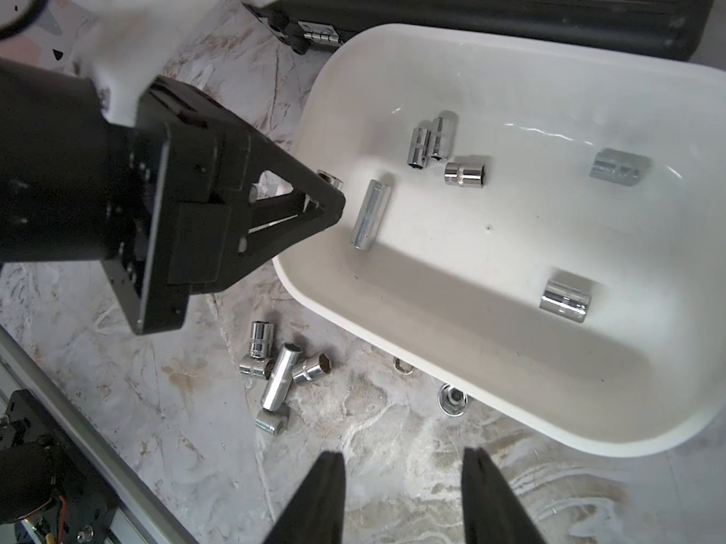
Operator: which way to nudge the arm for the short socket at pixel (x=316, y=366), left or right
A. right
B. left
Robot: B
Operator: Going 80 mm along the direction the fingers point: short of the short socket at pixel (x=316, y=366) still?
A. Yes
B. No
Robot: A
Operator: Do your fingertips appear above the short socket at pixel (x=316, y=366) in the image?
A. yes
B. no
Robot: B
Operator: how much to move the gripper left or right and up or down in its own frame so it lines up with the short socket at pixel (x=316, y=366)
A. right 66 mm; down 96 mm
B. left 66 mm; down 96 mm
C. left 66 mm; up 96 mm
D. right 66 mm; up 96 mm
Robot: B
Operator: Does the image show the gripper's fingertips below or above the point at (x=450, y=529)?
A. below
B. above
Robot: B
